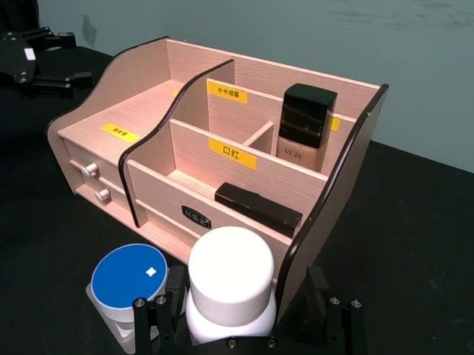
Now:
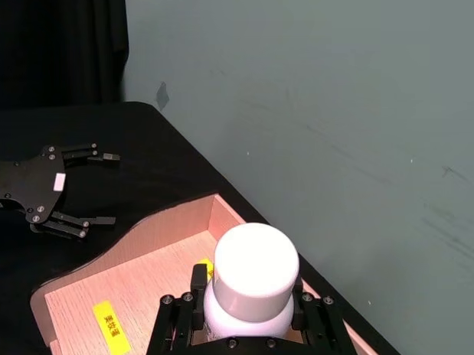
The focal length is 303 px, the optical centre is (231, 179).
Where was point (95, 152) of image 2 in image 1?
[50, 33]
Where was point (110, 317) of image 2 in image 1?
[117, 129]
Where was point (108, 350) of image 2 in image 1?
[123, 140]
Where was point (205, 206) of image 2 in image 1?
[161, 50]
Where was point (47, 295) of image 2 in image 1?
[59, 131]
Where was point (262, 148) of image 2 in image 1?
[195, 28]
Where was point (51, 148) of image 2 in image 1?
[9, 33]
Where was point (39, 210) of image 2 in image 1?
[23, 74]
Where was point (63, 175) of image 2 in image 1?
[30, 49]
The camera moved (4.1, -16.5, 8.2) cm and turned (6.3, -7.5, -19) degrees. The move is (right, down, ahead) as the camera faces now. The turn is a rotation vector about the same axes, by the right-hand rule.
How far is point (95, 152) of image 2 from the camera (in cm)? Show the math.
Same point in image 1: (50, 33)
Lens distortion: small
Without the rotation = (50, 33) rotated by (-6.3, 7.5, 19) degrees = (152, 39)
Parallax in y = 39 - 152 = -113 px
Pixels from centre = 39 - 179 = -140 px
Depth = (focal length * move down - pixels from centre * move ahead) / parallax = (303 * (-16.5) - (-140) * 8.2) / (-113) = (-4999.5 - (-1148)) / (-113) = -3851.5 / (-113) = 34.1 cm
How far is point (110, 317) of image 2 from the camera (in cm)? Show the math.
Same point in image 1: (117, 129)
Lens distortion: small
Without the rotation = (117, 129) rotated by (-6.3, 7.5, 19) degrees = (177, 137)
Parallax in y = 137 - 317 = -180 px
Pixels from centre = 137 - 179 = -42 px
Depth = (focal length * move down - pixels from centre * move ahead) / parallax = (303 * (-16.5) - (-42) * 8.2) / (-180) = (-4999.5 - (-344.4)) / (-180) = -4655.1 / (-180) = 25.9 cm
